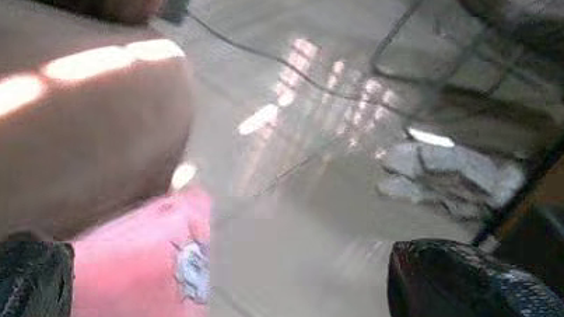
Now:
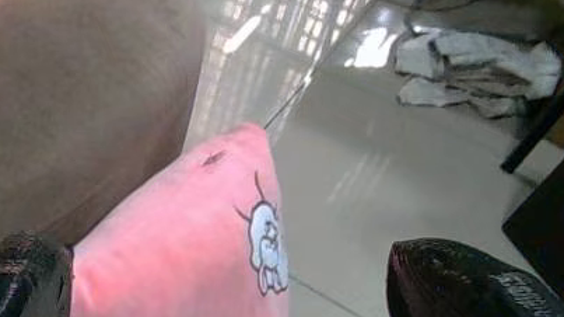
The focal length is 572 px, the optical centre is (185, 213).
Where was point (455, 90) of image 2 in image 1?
[431, 191]
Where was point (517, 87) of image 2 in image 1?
[480, 196]
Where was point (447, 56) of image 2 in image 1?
[424, 162]
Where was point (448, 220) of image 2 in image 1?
hidden
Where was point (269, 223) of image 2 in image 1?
[196, 256]
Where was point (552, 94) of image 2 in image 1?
[508, 206]
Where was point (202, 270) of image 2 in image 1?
[139, 272]
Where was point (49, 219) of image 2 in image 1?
[52, 226]
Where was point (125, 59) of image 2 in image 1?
[120, 137]
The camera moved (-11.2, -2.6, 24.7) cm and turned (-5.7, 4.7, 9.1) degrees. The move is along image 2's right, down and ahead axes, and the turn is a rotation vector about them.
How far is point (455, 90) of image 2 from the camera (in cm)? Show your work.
In image 1: (431, 191)
Lens distortion: small
Corrected for the turn = (431, 191) rotated by (5.7, -4.7, -9.1) degrees = (369, 101)
Shift in x = 369 - 455 = -86 px
Pixels from centre = 369 - 185 = 184 px
Depth = (focal length * move right - pixels from centre * move ahead) / shift = (572 * (-11.2) - 184 * 24.7) / (-86) = (-6406.4 - 4544.8) / (-86) = -10951.2 / (-86) = 127.3 cm
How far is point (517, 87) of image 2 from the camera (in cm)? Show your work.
In image 1: (480, 196)
Lens distortion: small
Corrected for the turn = (480, 196) rotated by (5.7, -4.7, -9.1) degrees = (415, 99)
Shift in x = 415 - 517 = -102 px
Pixels from centre = 415 - 185 = 230 px
Depth = (focal length * move right - pixels from centre * move ahead) / shift = (572 * (-11.2) - 230 * 24.7) / (-102) = (-6406.4 - 5681) / (-102) = -12087.4 / (-102) = 118.5 cm
